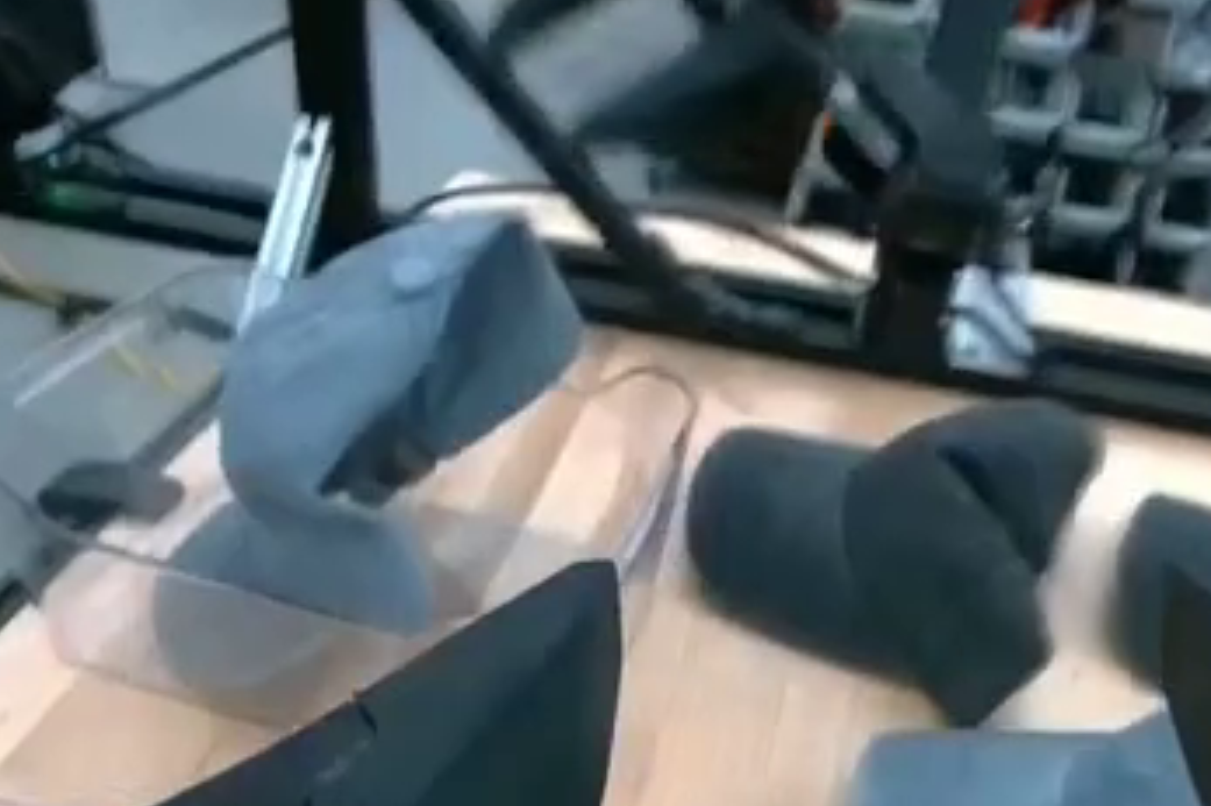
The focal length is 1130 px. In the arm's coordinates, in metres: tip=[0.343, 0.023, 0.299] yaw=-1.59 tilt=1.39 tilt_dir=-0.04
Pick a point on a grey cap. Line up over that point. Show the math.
Grey cap: pixel (382, 350)
Going straight down, the gripper lands: below the image
Error right in the image ≈ -0.130 m
Error up in the image ≈ 0.246 m
Image right, in the arm's axes = (cos(yaw), sin(yaw)) = (cos(-1.59), sin(-1.59)) = (-0.019, -1.000)
Image up, in the arm's axes = (-sin(yaw), cos(yaw)) = (1.000, -0.019)
Move = error right × image right + error up × image up = -0.130 × (-0.019, -1.000) + 0.246 × (1.000, -0.019) = (0.248, 0.125) m
Target = tip + move = (0.343, 0.023) + (0.248, 0.125) = (0.591, 0.148) m
Distance to move = √(0.248² + 0.125²) = 0.278 m
Lined up to begin with (within 0.02 m)? 0.278 ≥ 0.02, so no
